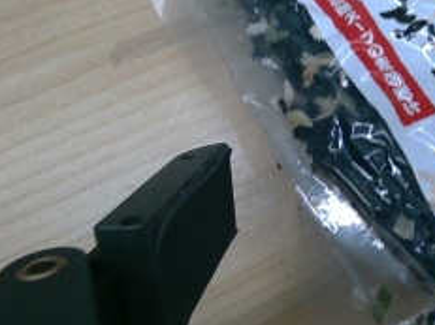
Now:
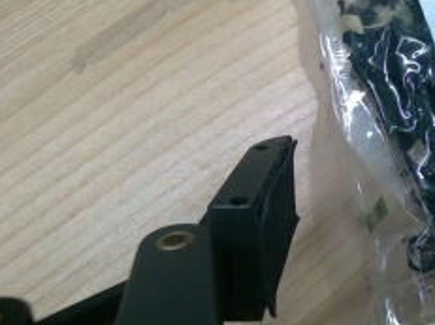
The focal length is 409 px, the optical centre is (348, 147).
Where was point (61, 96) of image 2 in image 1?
[94, 82]
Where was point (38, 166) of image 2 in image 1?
[61, 140]
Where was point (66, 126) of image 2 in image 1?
[93, 110]
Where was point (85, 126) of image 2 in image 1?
[110, 113]
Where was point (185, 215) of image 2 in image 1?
hidden
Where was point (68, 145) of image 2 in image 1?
[92, 127]
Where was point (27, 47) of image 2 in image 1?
[73, 32]
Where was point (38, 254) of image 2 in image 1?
[46, 218]
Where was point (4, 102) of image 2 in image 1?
[43, 77]
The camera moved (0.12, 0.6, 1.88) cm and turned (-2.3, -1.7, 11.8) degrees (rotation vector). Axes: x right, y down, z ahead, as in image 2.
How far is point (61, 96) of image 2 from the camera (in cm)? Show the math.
Same point in image 1: (94, 82)
Lens distortion: small
Without the rotation = (94, 82) rotated by (2.3, 1.7, -11.8) degrees = (100, 118)
Parallax in x = 100 − 61 = 39 px
Pixels from centre = 100 − 348 = -248 px
Depth = (focal length × move right − pixels from centre × move ahead) / parallax = (409 × 0.12 − (-248) × 1.88) / 39 = (49.08 − (-466.24)) / 39 = 515.32 / 39 = 13.2 cm
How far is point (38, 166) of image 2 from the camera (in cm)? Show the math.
Same point in image 1: (61, 140)
Lens distortion: small
Without the rotation = (61, 140) rotated by (2.3, 1.7, -11.8) degrees = (82, 180)
Parallax in x = 82 − 38 = 44 px
Pixels from centre = 82 − 348 = -266 px
Depth = (focal length × move right − pixels from centre × move ahead) / parallax = (409 × 0.12 − (-266) × 1.88) / 44 = (49.08 − (-500.08)) / 44 = 549.16 / 44 = 12.5 cm
